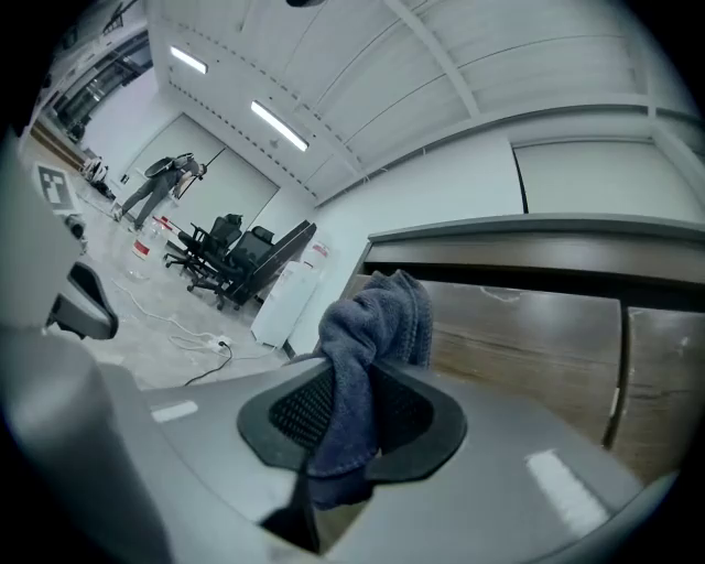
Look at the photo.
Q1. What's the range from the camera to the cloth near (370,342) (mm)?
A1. 81 mm

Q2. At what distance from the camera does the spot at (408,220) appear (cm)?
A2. 118 cm

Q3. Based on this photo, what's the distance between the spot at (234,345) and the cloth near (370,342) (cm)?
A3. 133 cm

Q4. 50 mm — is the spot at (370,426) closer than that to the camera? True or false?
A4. false

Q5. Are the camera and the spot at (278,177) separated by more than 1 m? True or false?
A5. true

